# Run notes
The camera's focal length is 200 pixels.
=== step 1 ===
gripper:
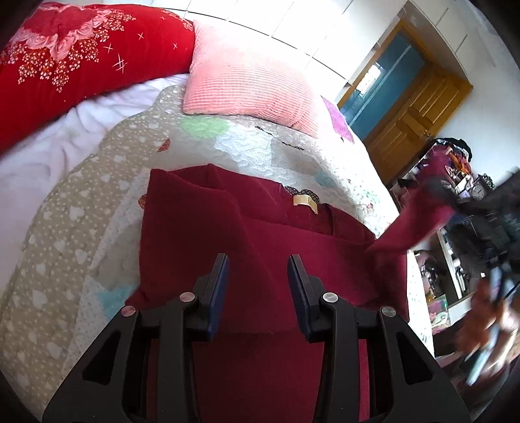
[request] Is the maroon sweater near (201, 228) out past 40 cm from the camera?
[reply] No.
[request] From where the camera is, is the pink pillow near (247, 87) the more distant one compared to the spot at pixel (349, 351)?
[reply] Yes.
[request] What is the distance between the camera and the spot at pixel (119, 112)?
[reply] Roughly 25.6 cm.
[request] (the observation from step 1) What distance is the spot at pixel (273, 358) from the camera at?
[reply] Roughly 14.6 cm.
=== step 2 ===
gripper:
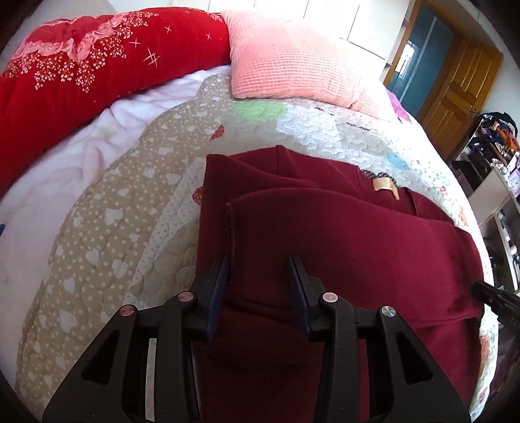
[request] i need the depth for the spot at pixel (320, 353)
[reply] Roughly 9.4 cm.
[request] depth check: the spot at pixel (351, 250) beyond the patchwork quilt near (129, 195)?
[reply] No.
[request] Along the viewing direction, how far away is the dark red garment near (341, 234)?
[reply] Roughly 12.7 cm.
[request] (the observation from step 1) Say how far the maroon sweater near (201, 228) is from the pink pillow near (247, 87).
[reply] Roughly 29.8 cm.
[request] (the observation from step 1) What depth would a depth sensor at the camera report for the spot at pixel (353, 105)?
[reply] Roughly 250.8 cm.
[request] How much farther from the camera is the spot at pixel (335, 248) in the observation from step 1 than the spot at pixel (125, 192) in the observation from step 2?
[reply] 10.7 cm.
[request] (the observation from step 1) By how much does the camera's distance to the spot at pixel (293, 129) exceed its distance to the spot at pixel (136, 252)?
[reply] Roughly 32.4 cm.
